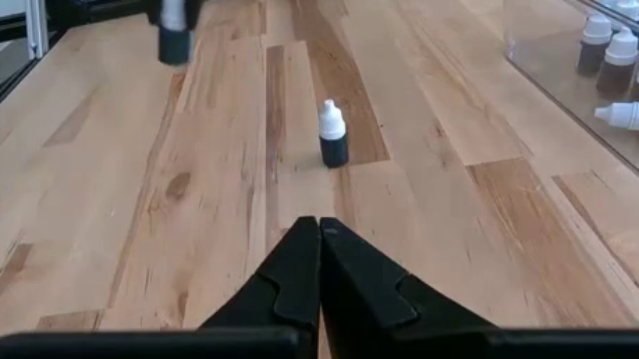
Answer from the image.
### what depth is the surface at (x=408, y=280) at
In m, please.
0.076

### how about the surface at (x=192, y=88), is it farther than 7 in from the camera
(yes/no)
Yes.

